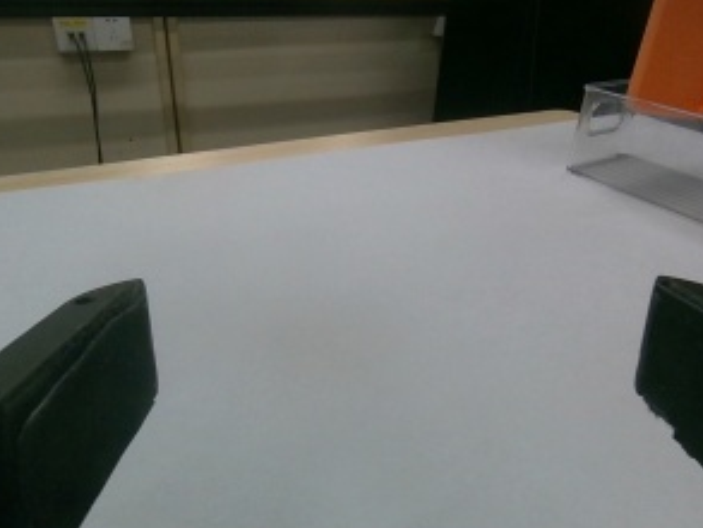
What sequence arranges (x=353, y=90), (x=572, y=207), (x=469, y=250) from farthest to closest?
(x=353, y=90) > (x=572, y=207) > (x=469, y=250)

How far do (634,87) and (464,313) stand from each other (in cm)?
29.3

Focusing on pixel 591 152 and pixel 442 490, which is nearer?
pixel 442 490

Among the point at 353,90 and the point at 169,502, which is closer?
the point at 169,502

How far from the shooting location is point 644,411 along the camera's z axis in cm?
21.8

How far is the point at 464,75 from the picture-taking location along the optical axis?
1.471 metres

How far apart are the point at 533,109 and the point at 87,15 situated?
42.79 inches

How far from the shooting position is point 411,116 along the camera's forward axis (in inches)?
77.08

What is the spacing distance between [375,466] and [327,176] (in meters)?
0.279

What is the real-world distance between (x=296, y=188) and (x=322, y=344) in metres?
0.184

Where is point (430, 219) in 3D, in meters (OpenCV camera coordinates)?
(0.055, -0.031, 0.367)

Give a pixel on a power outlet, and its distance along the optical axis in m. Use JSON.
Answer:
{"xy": [92, 34], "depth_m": 1.248}

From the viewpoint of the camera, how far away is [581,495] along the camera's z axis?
182 mm

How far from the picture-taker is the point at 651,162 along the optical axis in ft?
1.373

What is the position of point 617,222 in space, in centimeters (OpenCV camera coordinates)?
(19.4, -3.1, 38.1)

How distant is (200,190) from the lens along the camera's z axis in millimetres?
386

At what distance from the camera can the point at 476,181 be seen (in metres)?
0.434

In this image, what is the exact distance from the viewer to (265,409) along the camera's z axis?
8.23 inches
